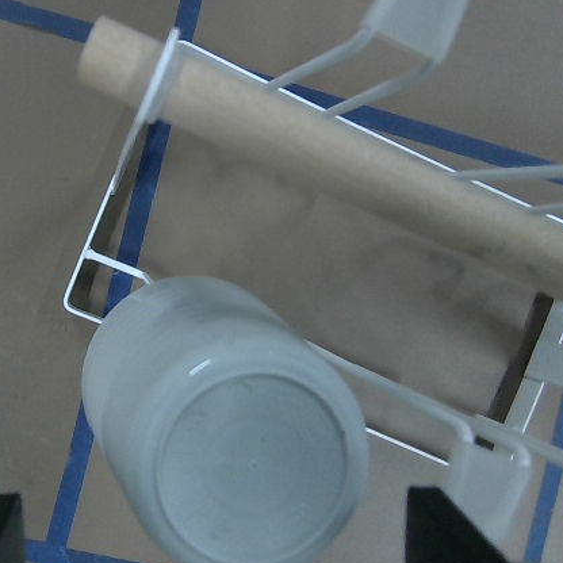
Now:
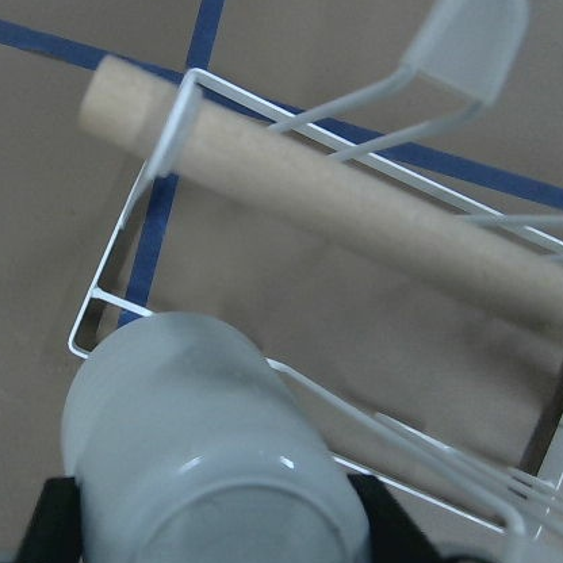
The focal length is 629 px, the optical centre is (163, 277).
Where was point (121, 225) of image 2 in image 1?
[112, 190]
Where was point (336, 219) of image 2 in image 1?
[301, 159]
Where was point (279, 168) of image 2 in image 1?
[252, 113]
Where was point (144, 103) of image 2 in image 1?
[134, 57]
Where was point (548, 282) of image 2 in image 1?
[485, 212]
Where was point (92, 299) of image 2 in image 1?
[86, 260]
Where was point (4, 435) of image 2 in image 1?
[4, 389]
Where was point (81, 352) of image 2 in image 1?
[76, 310]
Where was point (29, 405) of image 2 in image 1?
[27, 361]
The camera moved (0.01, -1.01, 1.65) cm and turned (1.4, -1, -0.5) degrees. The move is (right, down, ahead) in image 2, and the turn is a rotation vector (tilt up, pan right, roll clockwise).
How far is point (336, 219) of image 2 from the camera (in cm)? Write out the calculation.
Same point in image 1: (301, 159)
Lens distortion: small
With the camera's turn undone = (301, 159) rotated by (-1.4, 1, 0.5) degrees = (313, 176)
Parallax in y = 176 - 219 = -43 px
Pixels from centre = 176 - 277 = -101 px
Depth = (focal length · move down - pixels from centre · move ahead) / parallax = (629 · (-1.01) - (-101) · 1.65) / (-43) = (-635.29 - (-166.65)) / (-43) = -468.64 / (-43) = 10.9 cm
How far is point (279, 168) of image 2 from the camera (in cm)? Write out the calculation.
Same point in image 1: (252, 113)
Lens distortion: small
With the camera's turn undone = (252, 113) rotated by (-1.4, 1, 0.5) degrees = (264, 130)
Parallax in y = 130 - 168 = -38 px
Pixels from centre = 130 - 277 = -147 px
Depth = (focal length · move down - pixels from centre · move ahead) / parallax = (629 · (-1.01) - (-147) · 1.65) / (-38) = (-635.29 - (-242.55)) / (-38) = -392.74 / (-38) = 10.3 cm
